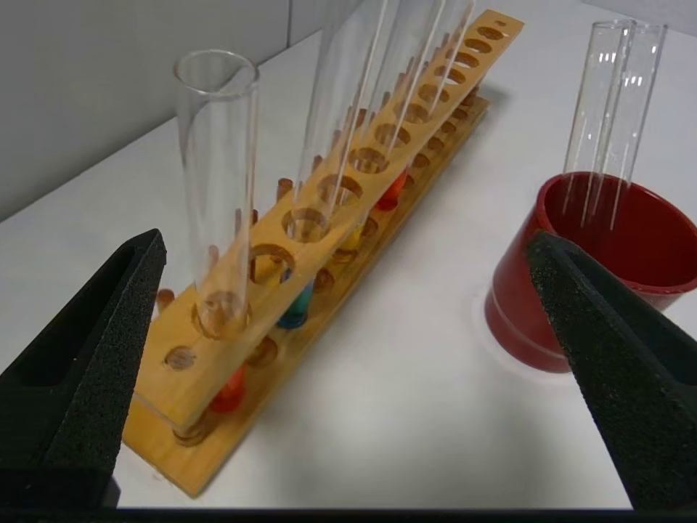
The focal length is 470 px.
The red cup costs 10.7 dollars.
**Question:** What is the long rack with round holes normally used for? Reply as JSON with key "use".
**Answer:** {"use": "holding test tubes upright"}

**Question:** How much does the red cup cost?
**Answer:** 10.7 dollars

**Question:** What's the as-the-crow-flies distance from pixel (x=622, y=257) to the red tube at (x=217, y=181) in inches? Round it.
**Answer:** 10

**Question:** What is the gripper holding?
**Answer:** nothing

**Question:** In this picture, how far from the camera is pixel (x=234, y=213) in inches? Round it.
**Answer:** 5

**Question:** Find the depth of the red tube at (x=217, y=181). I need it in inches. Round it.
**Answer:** 4

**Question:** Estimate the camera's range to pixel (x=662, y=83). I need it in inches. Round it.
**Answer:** 22

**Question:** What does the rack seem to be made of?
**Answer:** wood

